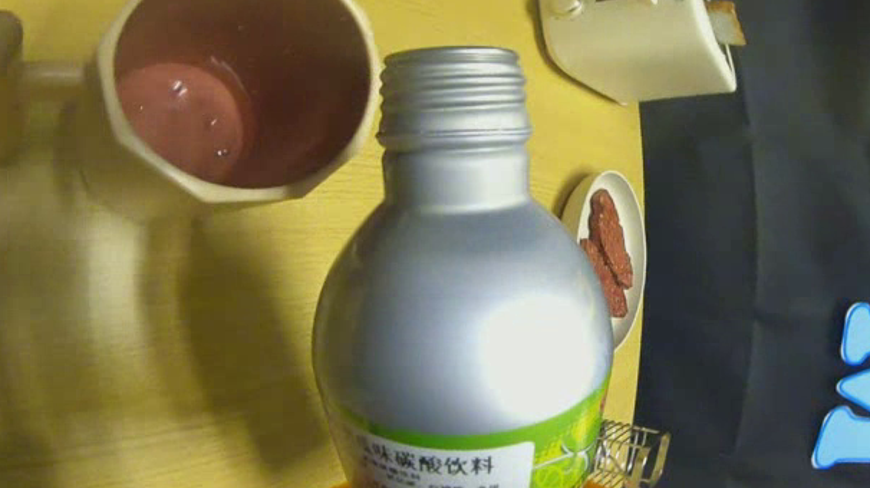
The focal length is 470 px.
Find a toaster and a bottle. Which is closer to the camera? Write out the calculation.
Toaster: at (639, 27), depth ≈ 36.0 cm
Bottle: at (461, 343), depth ≈ 7.5 cm
Compare the depths: 7.5 < 36.0
Closer to the camera: bottle
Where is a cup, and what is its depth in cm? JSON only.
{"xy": [223, 92], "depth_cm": 18.5}
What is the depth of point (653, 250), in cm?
73.2
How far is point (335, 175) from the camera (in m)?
0.264
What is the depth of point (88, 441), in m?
0.154
